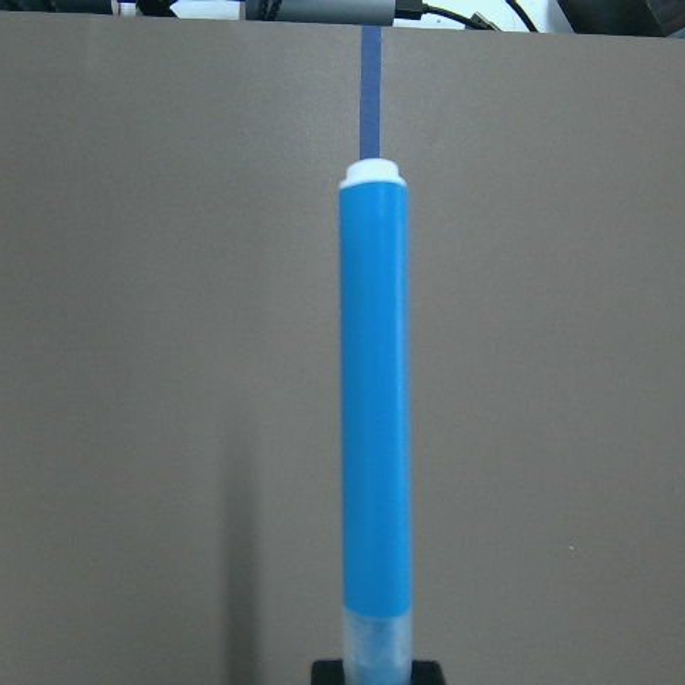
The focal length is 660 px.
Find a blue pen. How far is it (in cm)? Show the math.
Position in the image: (373, 189)
Edge pixels: (343, 422), (407, 421)
Size in pixels = √((407 - 343)² + (422 - 421)²) = 64 px
Actual size ≈ 1.2 cm
Distance from the camera = focal length · actual size / size in pixels = 660 · 1.2 / 64 = 12.4 cm
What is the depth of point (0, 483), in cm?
30.1
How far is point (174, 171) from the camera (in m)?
0.32
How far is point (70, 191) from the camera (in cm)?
31.3
